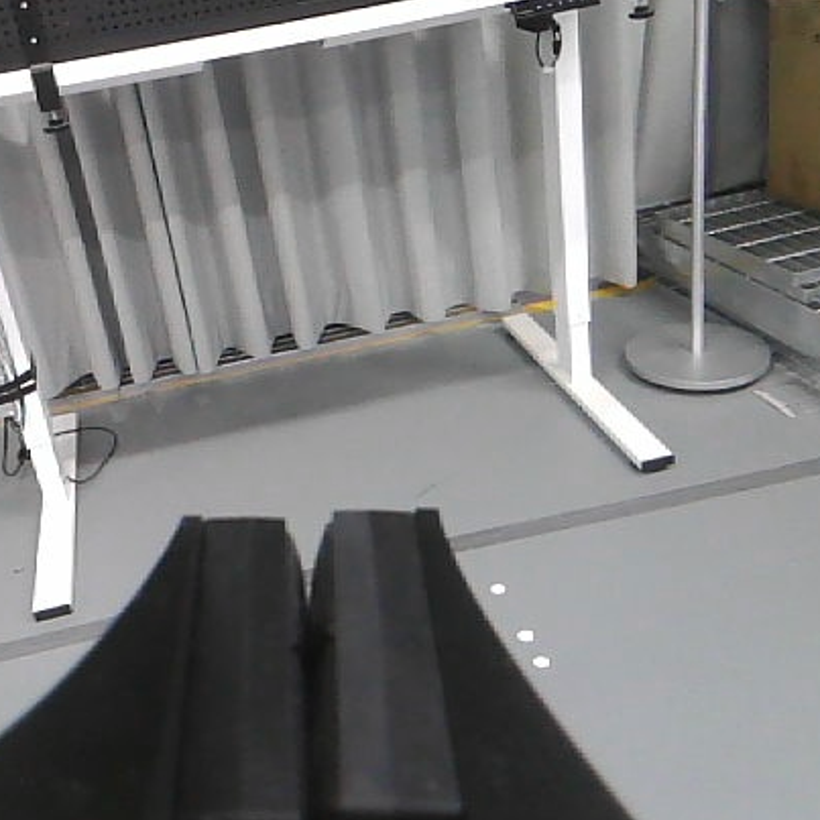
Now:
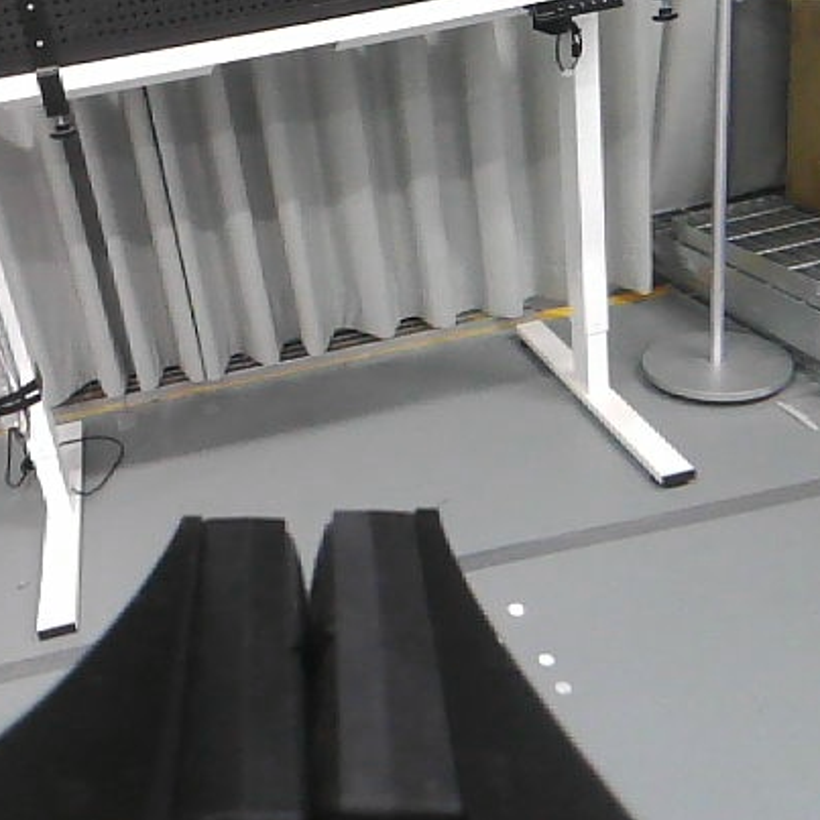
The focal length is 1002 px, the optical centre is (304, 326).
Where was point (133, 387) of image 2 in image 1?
[126, 380]
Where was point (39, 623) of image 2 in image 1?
[35, 605]
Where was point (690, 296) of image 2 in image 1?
[673, 288]
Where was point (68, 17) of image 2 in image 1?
[60, 15]
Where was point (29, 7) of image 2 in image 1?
[23, 5]
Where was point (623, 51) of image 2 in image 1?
[604, 49]
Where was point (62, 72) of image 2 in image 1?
[55, 68]
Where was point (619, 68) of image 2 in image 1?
[600, 65]
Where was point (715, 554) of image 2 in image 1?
[691, 536]
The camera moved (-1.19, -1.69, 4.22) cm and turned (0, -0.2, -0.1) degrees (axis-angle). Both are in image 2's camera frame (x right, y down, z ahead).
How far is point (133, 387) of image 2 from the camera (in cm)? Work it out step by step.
In image 1: (126, 380)
Lens distortion: small
Without the rotation = (126, 380) rotated by (0, 0.2, 0.1) degrees = (130, 380)
Shift in y = 380 - 387 = -7 px, too small to triangulate
Estimated depth ~ 223.4 cm
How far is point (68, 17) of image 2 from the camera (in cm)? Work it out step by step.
In image 1: (60, 15)
Lens distortion: small
Without the rotation = (60, 15) rotated by (0, 0.2, 0.1) degrees = (64, 15)
Shift in x = 64 - 68 = -4 px, too small to triangulate
Estimated depth ~ 129.3 cm
